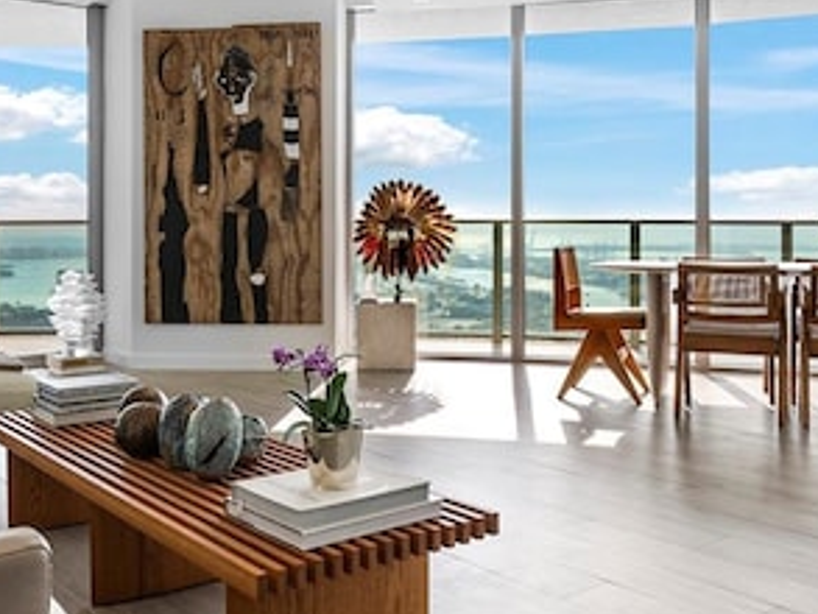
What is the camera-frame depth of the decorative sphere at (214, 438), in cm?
244.3
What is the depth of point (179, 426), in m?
2.557
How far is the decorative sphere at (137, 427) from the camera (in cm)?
265.0
